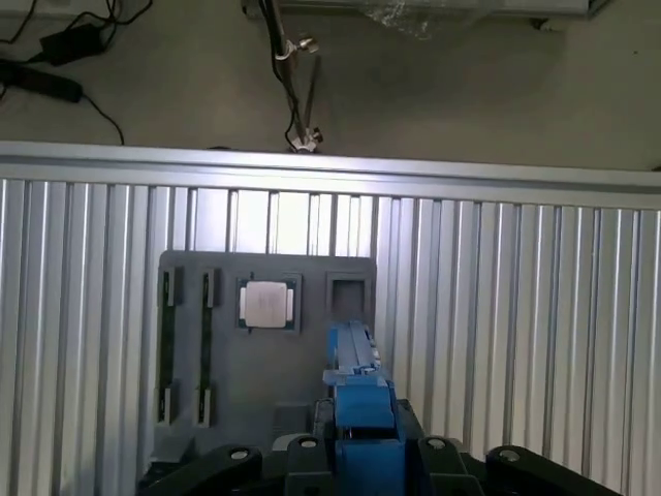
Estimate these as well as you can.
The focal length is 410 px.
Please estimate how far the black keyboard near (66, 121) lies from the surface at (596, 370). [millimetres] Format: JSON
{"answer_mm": null}
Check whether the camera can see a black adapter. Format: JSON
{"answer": true}
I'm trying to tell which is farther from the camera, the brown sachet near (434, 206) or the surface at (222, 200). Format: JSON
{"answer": null}
